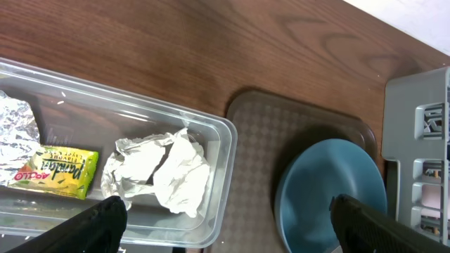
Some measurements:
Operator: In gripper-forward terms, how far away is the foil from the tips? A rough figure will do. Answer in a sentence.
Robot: Moving straight along its axis, the tool tip reaches the level of the foil after 6 inches.
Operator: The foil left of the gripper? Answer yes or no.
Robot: yes
